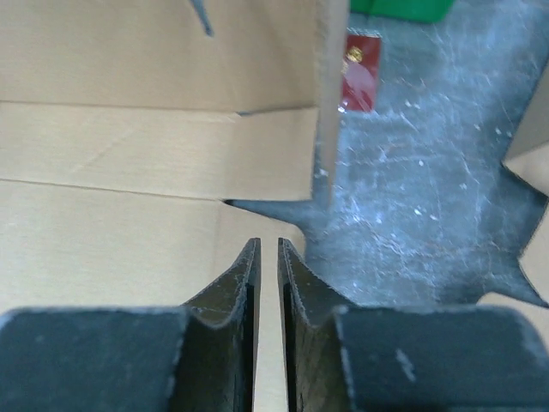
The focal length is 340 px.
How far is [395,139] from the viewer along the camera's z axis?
22.5cm

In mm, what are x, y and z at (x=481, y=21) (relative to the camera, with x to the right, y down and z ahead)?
(148, -131, 235)

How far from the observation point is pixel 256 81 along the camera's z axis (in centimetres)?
20.6

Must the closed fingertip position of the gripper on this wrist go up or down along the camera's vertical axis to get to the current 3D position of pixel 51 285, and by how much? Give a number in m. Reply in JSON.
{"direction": "down", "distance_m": 0.035}

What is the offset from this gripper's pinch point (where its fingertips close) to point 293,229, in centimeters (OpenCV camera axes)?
(1.6, -0.3, 7.0)

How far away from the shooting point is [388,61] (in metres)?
0.235

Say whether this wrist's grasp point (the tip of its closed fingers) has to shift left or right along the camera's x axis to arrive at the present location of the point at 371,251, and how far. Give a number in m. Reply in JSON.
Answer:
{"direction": "right", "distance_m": 0.065}

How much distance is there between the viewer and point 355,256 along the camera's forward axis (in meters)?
0.214

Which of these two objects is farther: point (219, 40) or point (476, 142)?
point (476, 142)

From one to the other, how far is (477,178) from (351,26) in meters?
0.139

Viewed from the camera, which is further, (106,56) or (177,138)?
(177,138)

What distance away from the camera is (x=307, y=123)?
0.762 feet

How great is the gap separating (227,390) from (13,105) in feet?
0.961

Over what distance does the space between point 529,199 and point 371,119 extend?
0.367ft

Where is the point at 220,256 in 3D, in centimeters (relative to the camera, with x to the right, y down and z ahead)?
(-3.5, 3.3, 22.0)

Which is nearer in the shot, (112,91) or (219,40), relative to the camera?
(219,40)

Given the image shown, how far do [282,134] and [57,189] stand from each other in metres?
0.166

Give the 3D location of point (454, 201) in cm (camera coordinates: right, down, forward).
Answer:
(11.7, -0.3, 21.5)

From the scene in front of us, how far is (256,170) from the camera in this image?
23.0 centimetres

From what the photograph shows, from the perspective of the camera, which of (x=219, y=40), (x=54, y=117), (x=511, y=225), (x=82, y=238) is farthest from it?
(x=54, y=117)

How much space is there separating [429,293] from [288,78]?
0.517 feet

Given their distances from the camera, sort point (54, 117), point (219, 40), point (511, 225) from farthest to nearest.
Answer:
point (54, 117)
point (511, 225)
point (219, 40)

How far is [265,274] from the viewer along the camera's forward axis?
21.5 centimetres

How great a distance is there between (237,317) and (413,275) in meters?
0.169

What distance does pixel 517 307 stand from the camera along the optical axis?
183mm

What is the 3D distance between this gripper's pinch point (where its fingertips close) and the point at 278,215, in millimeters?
75

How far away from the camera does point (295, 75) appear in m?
0.199
